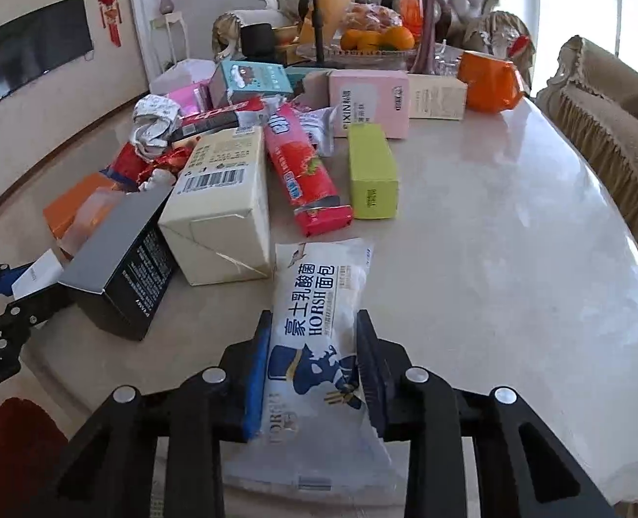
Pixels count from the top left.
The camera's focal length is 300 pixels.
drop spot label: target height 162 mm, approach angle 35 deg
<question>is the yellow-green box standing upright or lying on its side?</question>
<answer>standing upright</answer>
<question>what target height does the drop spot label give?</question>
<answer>162 mm</answer>
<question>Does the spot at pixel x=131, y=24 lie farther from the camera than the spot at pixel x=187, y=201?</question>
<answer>Yes</answer>
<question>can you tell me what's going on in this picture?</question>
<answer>a black two-fingered gripper is reaching around a plastic food packet on a pale, shiny table crowded with boxes, snack packs and some oranges.</answer>
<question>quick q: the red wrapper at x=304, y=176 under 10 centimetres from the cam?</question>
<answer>No</answer>
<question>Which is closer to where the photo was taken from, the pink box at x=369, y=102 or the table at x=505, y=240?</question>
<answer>table</answer>
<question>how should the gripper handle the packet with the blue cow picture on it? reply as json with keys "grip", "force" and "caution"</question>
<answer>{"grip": "close the jaws on both long sides of the packet", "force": "gentle", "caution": "the soft plastic could tear or crush what's inside if squeezed too hard"}</answer>
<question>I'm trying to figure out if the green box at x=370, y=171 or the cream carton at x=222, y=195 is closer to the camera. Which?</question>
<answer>cream carton</answer>
